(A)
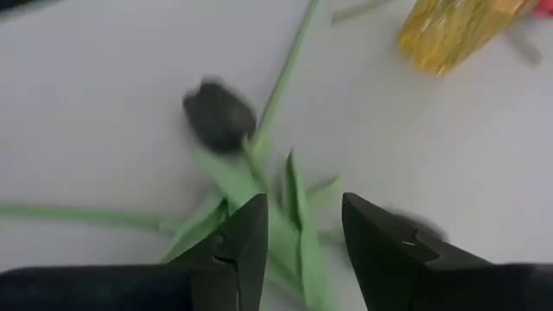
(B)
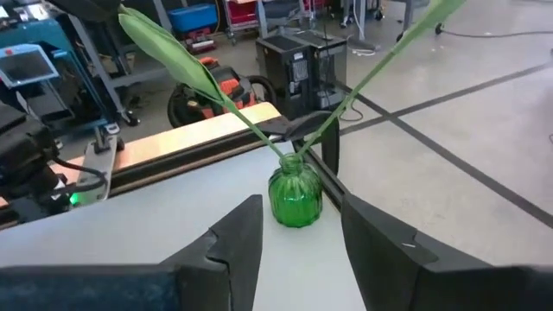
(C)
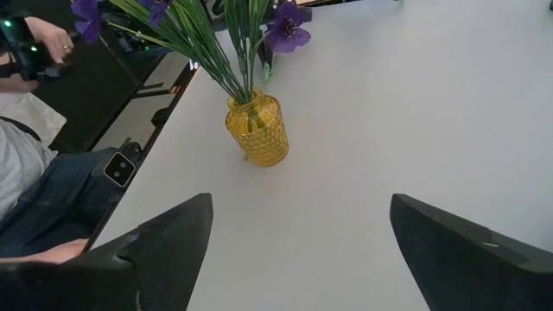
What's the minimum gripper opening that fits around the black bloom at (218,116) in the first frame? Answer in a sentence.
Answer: I'd say 0.042m.
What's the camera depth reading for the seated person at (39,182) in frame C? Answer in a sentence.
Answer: The depth is 0.504m.
